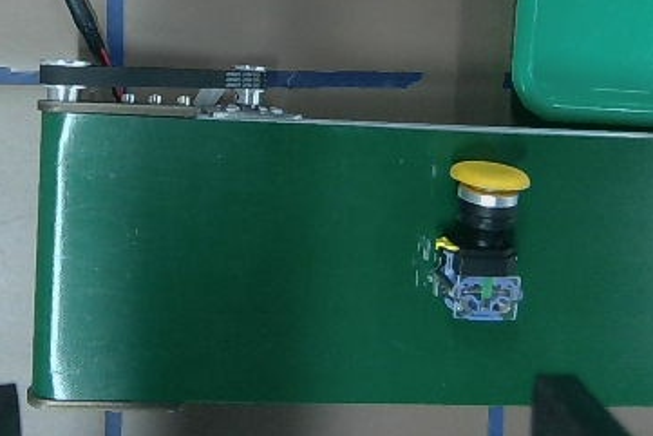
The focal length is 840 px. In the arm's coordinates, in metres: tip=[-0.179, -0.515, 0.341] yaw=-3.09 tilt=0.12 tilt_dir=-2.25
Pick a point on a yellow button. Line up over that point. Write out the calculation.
Yellow button: at (485, 176)
Going straight down, the gripper lands at: (189, 198)
Error right in the picture ~ 0.152 m
Error up in the picture ~ 0.008 m
Picture right, in the arm's axes = (cos(yaw), sin(yaw)) = (cos(-3.09), sin(-3.09)) = (-0.999, -0.052)
Picture up, in the arm's axes = (-sin(yaw), cos(yaw)) = (0.052, -0.999)
Move = error right * picture right + error up * picture up = 0.152 * (-0.999, -0.052) + 0.008 * (0.052, -0.999) = (-0.151, -0.016) m
New position = tip + move = (-0.179, -0.515) + (-0.151, -0.016) = (-0.330, -0.531) m
Length of the move = sqrt((-0.151)**2 + (-0.016)**2) = 0.152 m
Already lined up (within 0.02 m)? 0.152 >= 0.02, so no
